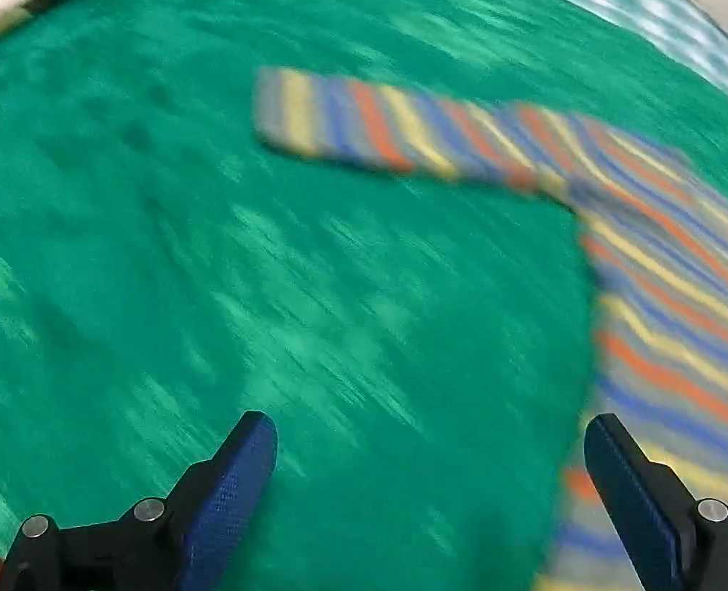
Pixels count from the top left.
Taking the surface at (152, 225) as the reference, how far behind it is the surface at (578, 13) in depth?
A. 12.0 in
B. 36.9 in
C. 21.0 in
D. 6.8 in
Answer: C
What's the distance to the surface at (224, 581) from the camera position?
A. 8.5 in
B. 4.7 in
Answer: B
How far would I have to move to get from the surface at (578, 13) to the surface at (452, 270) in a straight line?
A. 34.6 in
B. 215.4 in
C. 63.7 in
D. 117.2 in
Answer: A
